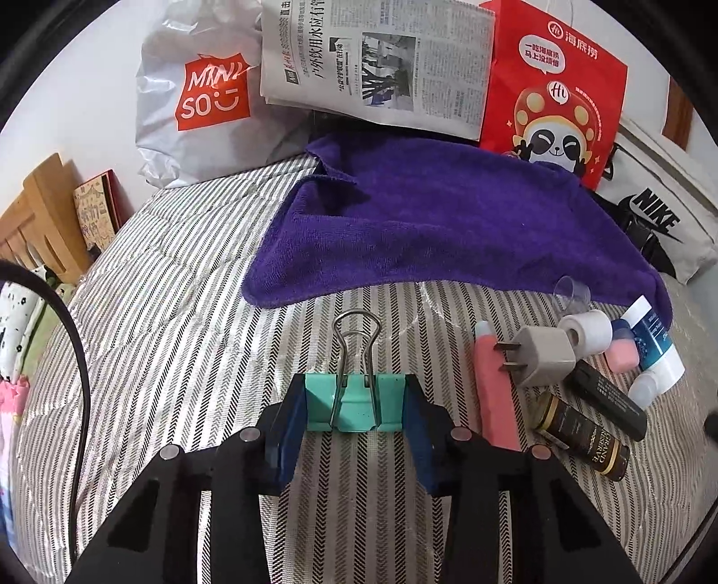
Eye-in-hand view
The teal clip seen at x=355, y=407 has a depth from the camera of 4.2 inches.
The spot at x=355, y=254 sits 6.1 inches from the camera.
A string stretched from the teal clip seen at x=355, y=407 to the striped bed seen at x=180, y=315 would measure 5.0 inches.
